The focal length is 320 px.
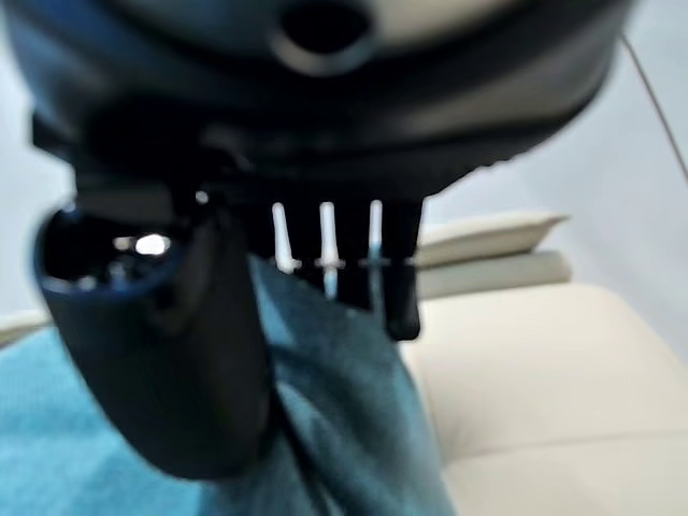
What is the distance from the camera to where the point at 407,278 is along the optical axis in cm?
11.7

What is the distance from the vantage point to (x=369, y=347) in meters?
0.09

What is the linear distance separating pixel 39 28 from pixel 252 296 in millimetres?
50

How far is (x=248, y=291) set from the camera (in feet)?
0.22

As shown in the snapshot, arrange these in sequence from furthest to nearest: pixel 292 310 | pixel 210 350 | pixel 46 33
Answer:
1. pixel 292 310
2. pixel 210 350
3. pixel 46 33

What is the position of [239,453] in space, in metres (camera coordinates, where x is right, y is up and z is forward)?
(-0.023, -0.042, 0.073)

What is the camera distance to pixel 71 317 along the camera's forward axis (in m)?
0.05

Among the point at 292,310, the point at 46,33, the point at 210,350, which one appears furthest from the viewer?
the point at 292,310

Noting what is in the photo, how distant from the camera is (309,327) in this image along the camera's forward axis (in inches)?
3.62

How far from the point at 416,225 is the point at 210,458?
0.293 feet

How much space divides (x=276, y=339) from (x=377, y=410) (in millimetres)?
34

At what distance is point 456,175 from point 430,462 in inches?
3.44

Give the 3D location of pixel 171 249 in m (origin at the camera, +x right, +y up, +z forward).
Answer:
(-0.029, 0.003, 0.054)

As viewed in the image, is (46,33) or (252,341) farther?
(252,341)

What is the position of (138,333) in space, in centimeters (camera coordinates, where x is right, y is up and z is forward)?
(-3.4, -1.1, 5.3)

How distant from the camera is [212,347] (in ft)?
0.20

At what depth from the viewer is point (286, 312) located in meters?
0.09

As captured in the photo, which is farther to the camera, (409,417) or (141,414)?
(409,417)

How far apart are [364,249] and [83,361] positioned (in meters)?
0.09

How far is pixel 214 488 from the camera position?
7.9 cm

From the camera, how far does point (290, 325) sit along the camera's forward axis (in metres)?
0.09

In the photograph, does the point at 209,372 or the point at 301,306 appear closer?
the point at 209,372

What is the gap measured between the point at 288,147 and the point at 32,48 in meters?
0.03
